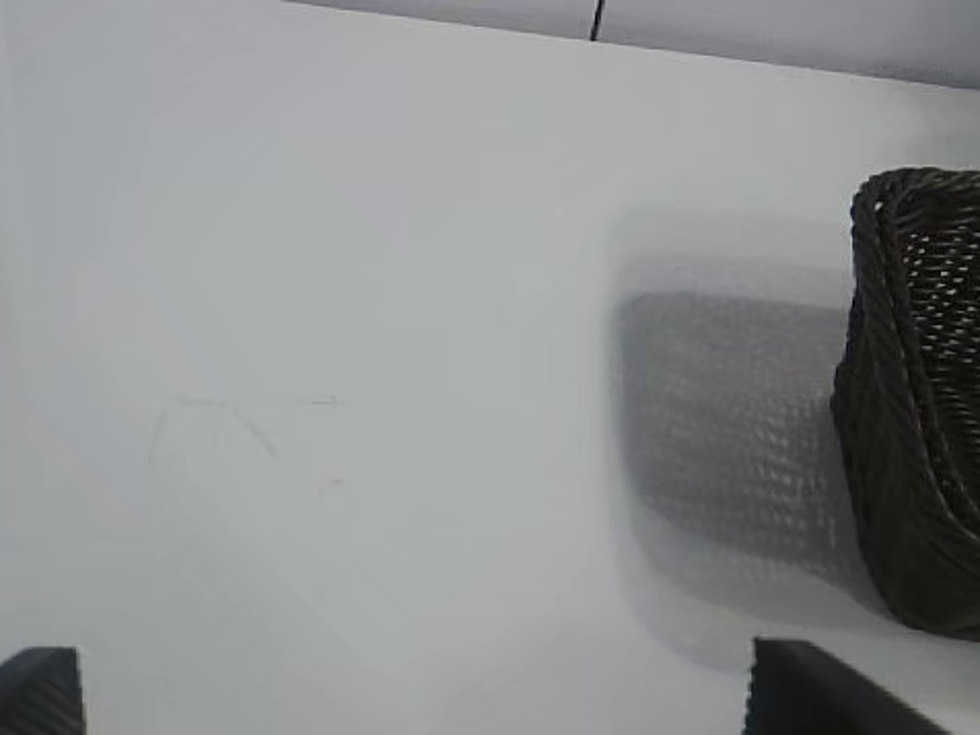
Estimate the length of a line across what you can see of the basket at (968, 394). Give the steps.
Physical span ≈ 19.5 cm
Edge pixels: (950, 171), (950, 637)
Span in pixels = 637 − 171 = 466 px
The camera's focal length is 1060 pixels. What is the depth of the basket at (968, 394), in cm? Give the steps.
Depth = focal length × physical span / span in pixels = 1060 × 19.5 / 466 = 44.4 cm
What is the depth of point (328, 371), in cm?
46.7
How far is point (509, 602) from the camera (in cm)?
40.5
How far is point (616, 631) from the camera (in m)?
0.402
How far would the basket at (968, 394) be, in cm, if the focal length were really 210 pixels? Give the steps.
Depth = focal length × physical span / span in pixels = 210 × 19.5 / 466 = 8.8 cm
